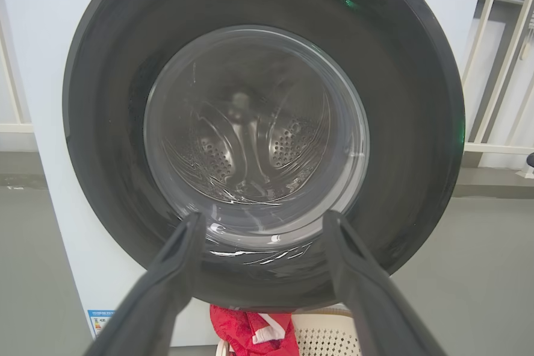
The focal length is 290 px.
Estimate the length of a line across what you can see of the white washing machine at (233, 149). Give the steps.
Real span ≈ 56.2 cm
Edges: (39, 149), (462, 149)
Span in pixels = 462 − 39 = 423 px
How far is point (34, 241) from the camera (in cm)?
91.9
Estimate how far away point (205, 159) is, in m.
0.49
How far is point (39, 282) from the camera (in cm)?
79.3
